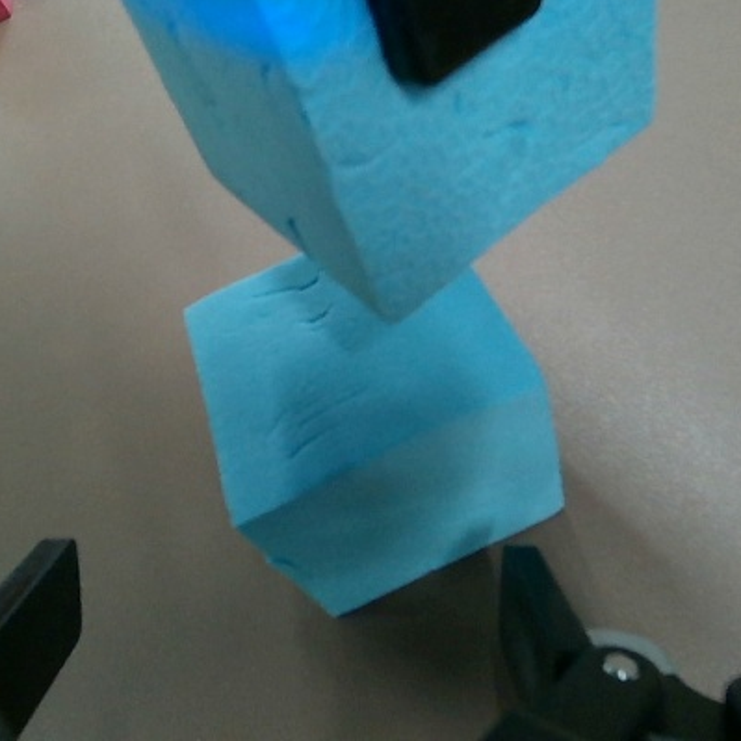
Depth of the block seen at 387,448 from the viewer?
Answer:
5.2 inches.
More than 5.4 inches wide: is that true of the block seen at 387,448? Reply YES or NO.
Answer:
NO.
